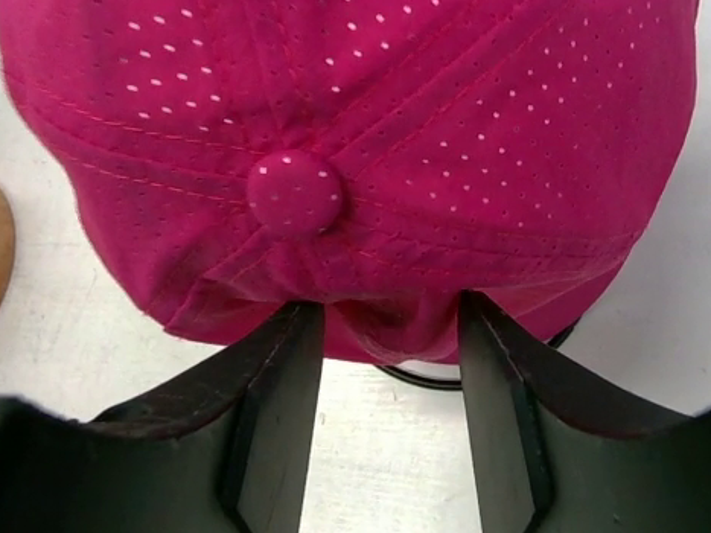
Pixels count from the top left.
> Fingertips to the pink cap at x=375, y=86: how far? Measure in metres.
0.065 metres
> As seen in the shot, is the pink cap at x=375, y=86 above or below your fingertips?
above
